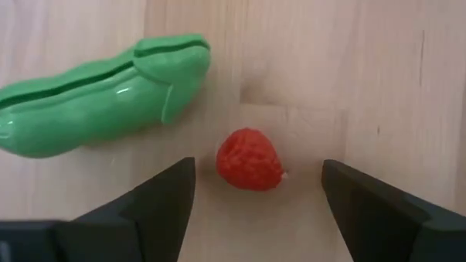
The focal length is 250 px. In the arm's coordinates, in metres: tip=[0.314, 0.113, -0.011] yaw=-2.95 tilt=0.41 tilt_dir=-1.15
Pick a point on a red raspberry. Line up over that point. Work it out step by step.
Red raspberry: at (249, 167)
Spot straight below the gripper: (262, 172)
Error right in the image ≈ -0.005 m
Error up in the image ≈ 0.004 m
Image right, in the arm's axes = (cos(yaw), sin(yaw)) = (cos(-2.95), sin(-2.95)) = (-0.982, -0.190)
Image up, in the arm's axes = (-sin(yaw), cos(yaw)) = (0.190, -0.982)
Move = error right × image right + error up × image up = -0.005 × (-0.982, -0.190) + 0.004 × (0.190, -0.982) = (0.006, -0.003) m
New position = tip + move = (0.314, 0.113) + (0.006, -0.003) = (0.320, 0.110) m
Distance to move = √(0.006² + (-0.003)²) = 0.007 m
Already lined up (within 0.02 m)? 0.007 < 0.02, so yes
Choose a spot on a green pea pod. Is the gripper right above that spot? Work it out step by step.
Green pea pod: at (75, 108)
Spot straight below the gripper: (262, 172)
Error right in the image ≈ -0.067 m
Error up in the image ≈ 0.025 m
Image right, in the arm's axes = (cos(yaw), sin(yaw)) = (cos(-2.95), sin(-2.95)) = (-0.982, -0.190)
Image up, in the arm's axes = (-sin(yaw), cos(yaw)) = (0.190, -0.982)
Move = error right × image right + error up × image up = -0.067 × (-0.982, -0.190) + 0.025 × (0.190, -0.982) = (0.071, -0.012) m
New position = tip + move = (0.314, 0.113) + (0.071, -0.012) = (0.385, 0.101) m
Distance to move = √(0.071² + (-0.012)²) = 0.072 m
Lined up (within 0.02 m)? 0.072 ≥ 0.02, so no
